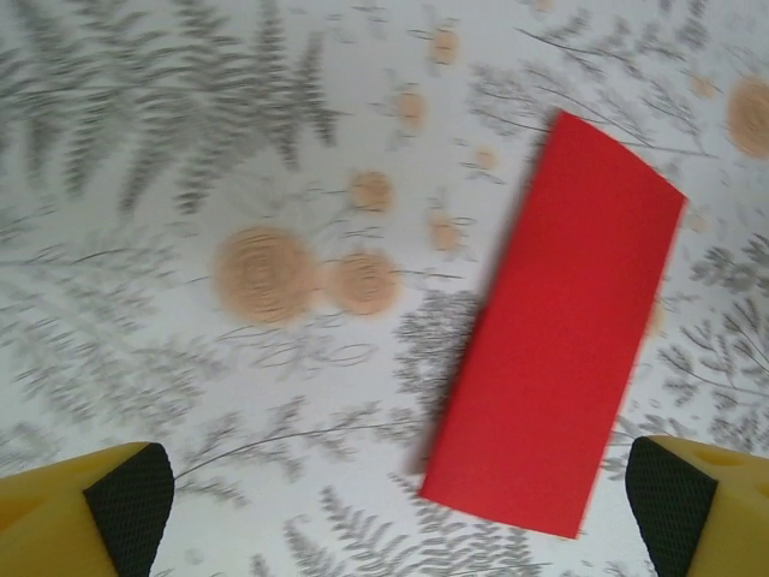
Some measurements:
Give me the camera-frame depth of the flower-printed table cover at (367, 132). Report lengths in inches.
8.0 in

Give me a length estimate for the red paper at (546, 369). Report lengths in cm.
19.4 cm

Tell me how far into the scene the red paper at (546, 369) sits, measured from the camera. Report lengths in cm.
22.6 cm

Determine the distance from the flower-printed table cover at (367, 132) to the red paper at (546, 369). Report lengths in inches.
5.5 in

